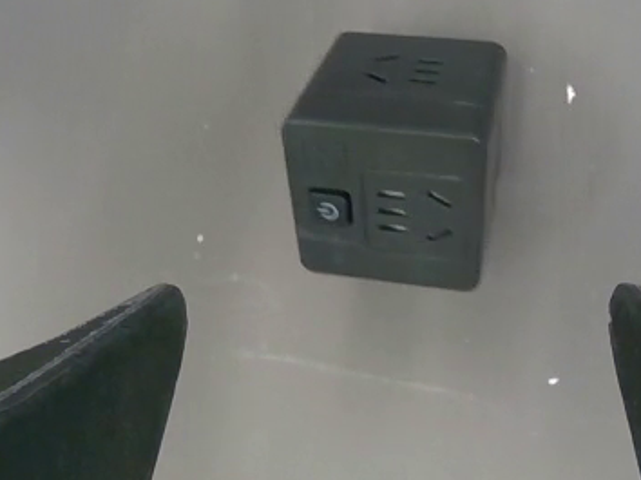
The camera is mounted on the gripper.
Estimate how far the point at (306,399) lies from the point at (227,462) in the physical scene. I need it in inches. 1.6 in
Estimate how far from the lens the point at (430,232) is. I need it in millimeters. 209 mm
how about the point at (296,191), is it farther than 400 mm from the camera no
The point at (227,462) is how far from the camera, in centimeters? 29.2 cm
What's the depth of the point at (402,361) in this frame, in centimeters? 27.2 cm
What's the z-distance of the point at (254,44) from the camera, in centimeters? 28.9 cm
